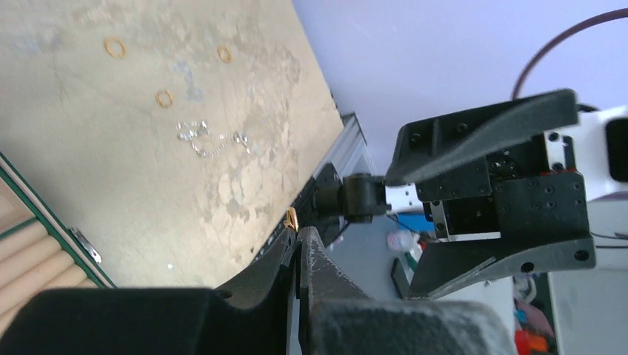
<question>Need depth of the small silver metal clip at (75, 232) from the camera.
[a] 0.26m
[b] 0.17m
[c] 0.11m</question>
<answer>a</answer>
